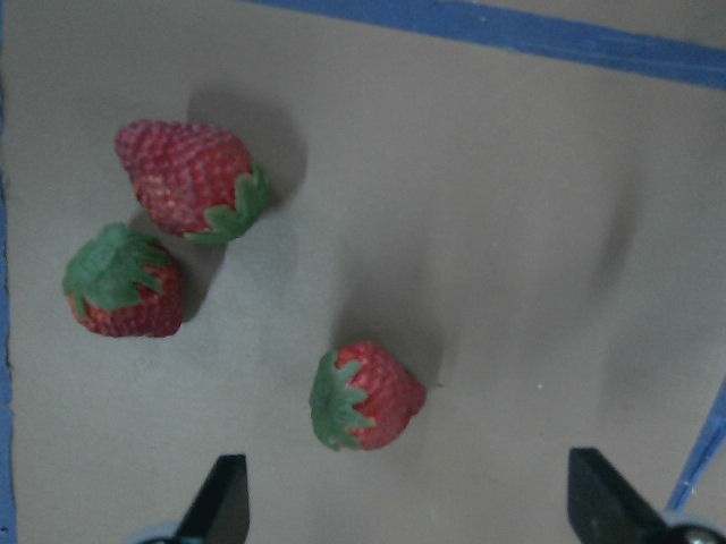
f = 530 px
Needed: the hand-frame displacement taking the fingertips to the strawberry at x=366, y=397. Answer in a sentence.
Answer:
To land the fingertips on the strawberry at x=366, y=397, translate the gripper 11 millimeters left, 25 millimeters up and 11 millimeters back.
